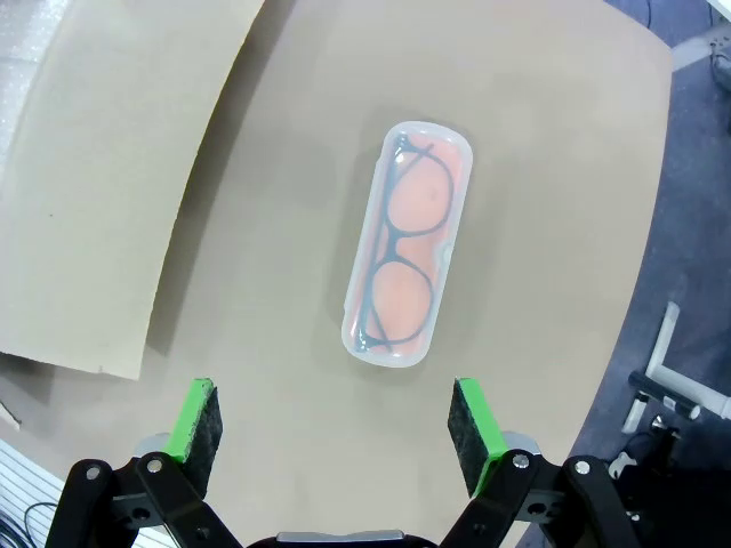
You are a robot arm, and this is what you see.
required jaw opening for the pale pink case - 6.4 cm
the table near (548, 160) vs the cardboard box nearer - the cardboard box
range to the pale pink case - 28.4 cm
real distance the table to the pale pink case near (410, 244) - 12.5 cm
